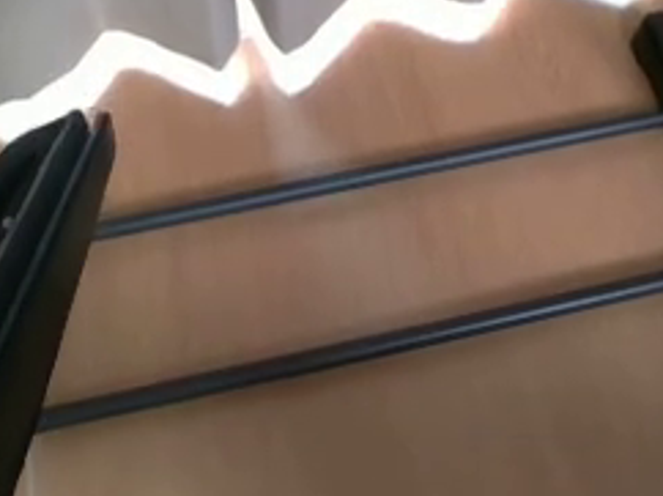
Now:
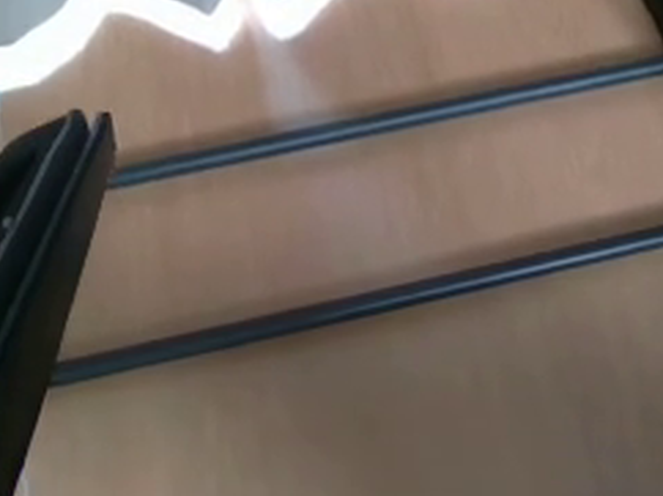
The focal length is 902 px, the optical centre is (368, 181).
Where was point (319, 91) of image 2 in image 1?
[324, 144]
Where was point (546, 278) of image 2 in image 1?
[544, 323]
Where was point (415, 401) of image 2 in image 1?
[416, 443]
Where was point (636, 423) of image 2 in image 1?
[634, 466]
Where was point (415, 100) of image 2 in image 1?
[416, 151]
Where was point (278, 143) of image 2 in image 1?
[284, 193]
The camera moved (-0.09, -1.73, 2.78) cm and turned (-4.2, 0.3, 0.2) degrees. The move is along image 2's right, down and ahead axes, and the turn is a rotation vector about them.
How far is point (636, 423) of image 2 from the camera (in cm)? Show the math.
In image 1: (634, 466)
Lens distortion: small
Corrected for the turn = (634, 466) rotated by (4.2, -0.3, -0.2) degrees = (624, 394)
Disparity in y = 394 - 423 = -29 px
Pixels from centre = 394 - 181 = 213 px
Depth = (focal length * move down - pixels from centre * move ahead) / disparity = (902 * (-1.73) - 213 * 2.78) / (-29) = (-1560.46 - 592.14) / (-29) = -2152.6 / (-29) = 74.2 cm
